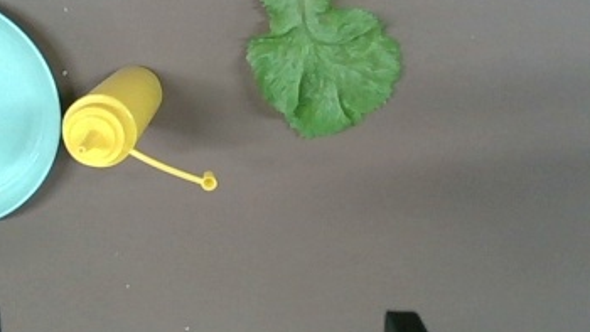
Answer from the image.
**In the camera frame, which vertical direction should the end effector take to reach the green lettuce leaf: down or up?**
up

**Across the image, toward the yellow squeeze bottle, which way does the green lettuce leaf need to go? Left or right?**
left

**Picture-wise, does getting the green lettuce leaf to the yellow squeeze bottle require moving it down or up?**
down

